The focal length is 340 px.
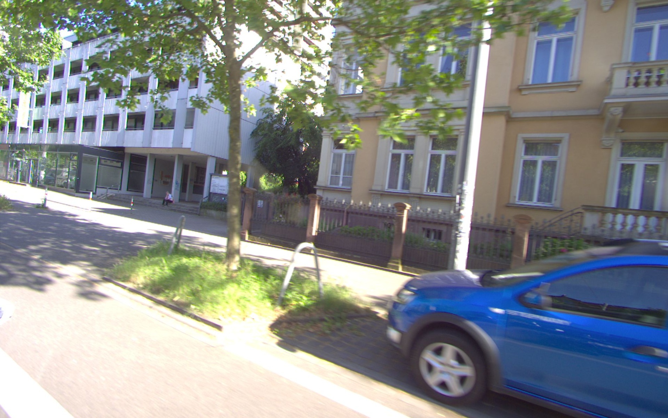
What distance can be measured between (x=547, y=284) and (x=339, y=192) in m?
12.2

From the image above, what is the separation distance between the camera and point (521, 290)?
286 centimetres

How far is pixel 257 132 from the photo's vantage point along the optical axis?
2695cm

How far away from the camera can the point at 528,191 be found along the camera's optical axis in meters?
12.0

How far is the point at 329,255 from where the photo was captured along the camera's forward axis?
10.8 meters

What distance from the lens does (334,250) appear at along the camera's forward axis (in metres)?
11.1

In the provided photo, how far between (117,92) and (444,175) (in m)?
10.3

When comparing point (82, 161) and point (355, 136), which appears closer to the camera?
point (355, 136)

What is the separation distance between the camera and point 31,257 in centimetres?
648

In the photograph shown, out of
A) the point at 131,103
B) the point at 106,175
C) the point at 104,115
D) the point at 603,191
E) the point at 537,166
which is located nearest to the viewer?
the point at 131,103

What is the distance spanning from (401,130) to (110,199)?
104ft

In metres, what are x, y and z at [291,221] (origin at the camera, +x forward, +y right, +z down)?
(12.80, -1.65, 0.12)

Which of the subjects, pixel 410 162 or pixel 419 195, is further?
pixel 410 162

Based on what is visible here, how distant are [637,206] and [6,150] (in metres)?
52.9

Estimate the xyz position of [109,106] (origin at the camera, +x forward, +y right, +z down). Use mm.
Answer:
(30352, -20007, -9474)

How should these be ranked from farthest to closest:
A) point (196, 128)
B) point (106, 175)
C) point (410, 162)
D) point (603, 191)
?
point (106, 175)
point (196, 128)
point (410, 162)
point (603, 191)

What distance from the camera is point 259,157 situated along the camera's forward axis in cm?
2678

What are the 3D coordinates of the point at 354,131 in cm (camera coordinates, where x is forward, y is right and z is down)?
(566, 30, -137)

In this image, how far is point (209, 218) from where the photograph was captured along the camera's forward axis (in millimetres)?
22203

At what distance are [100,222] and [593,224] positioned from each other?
54.1 ft

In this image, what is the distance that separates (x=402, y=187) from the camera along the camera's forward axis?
1356 centimetres

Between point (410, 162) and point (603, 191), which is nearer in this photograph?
point (603, 191)

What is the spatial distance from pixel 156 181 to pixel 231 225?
32776 millimetres
